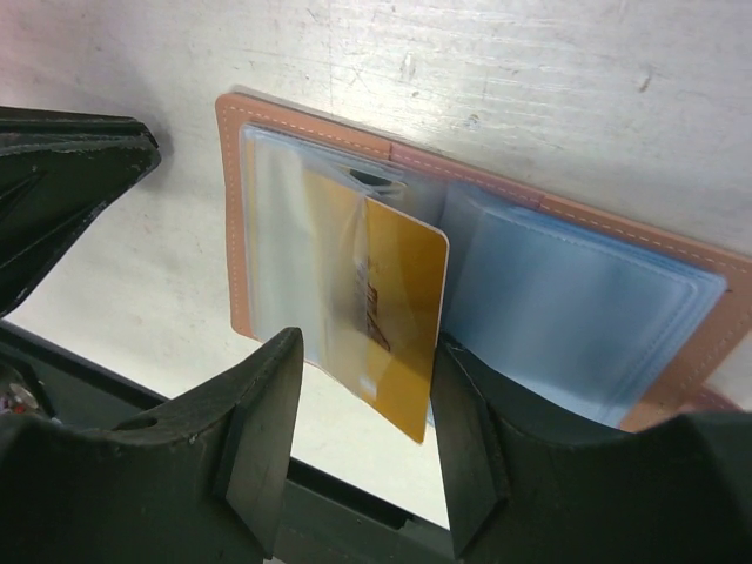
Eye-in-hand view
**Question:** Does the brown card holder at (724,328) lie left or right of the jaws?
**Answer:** right

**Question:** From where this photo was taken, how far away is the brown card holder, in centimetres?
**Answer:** about 11.9 centimetres

